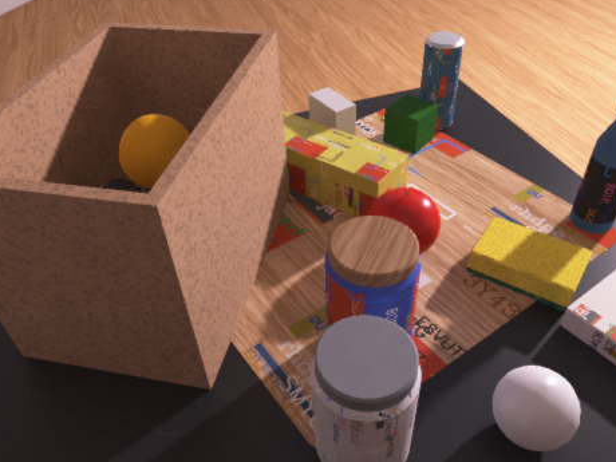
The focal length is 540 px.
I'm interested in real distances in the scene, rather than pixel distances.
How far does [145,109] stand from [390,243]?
38.3 centimetres

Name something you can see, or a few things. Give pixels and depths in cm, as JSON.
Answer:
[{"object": "sponge", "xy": [529, 263], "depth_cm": 56.5}, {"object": "can", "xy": [441, 74], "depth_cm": 76.5}, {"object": "jar", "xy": [372, 271], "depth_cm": 42.2}, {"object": "ball", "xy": [536, 409], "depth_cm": 41.2}]

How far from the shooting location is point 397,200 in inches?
23.12

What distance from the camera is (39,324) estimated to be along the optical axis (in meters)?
0.497

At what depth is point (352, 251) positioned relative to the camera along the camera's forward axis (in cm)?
44.0

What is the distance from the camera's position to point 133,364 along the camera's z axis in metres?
0.508

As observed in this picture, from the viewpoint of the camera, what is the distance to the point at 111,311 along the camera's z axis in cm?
45.6

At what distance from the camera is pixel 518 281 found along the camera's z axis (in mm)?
568

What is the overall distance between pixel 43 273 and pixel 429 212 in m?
0.376

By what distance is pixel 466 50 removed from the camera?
8.787 ft

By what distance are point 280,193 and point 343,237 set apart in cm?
23.8

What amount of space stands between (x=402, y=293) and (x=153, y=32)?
0.398 m

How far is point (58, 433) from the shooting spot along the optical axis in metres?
0.480

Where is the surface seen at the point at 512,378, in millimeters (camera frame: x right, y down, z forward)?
(165, 119, 437)

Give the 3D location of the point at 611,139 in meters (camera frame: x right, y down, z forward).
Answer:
(0.322, -0.097, 0.575)
